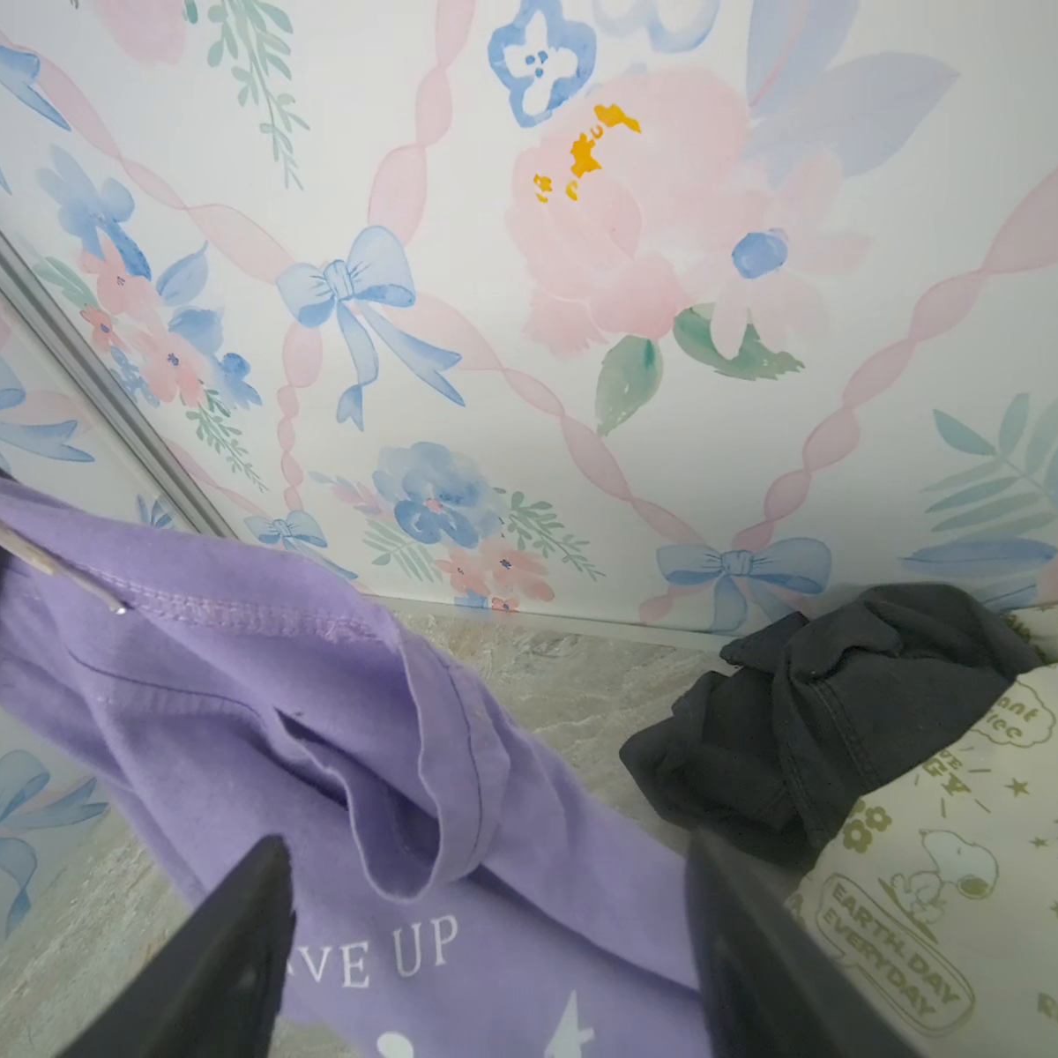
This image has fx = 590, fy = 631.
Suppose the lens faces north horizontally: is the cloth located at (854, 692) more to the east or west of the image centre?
east
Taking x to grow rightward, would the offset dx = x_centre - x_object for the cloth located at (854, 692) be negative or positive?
negative
